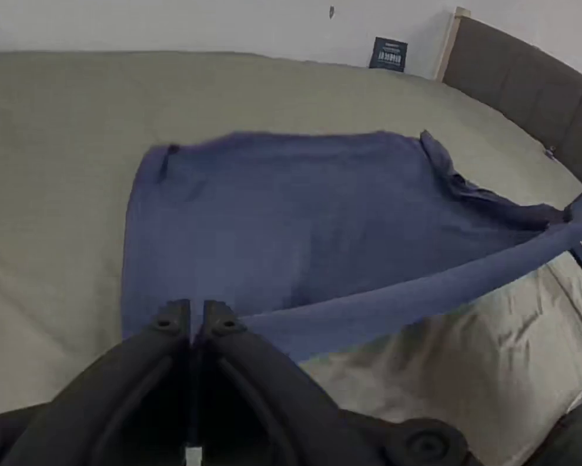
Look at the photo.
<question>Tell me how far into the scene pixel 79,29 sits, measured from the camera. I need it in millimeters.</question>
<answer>747</answer>
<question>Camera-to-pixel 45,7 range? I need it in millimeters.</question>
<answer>650</answer>
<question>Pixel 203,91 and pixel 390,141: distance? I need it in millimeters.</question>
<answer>403</answer>
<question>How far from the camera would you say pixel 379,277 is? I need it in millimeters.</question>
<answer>398</answer>
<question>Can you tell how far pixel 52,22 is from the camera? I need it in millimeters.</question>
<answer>691</answer>
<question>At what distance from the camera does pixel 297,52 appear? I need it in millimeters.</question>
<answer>1089</answer>
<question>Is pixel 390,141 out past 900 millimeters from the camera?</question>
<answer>no</answer>
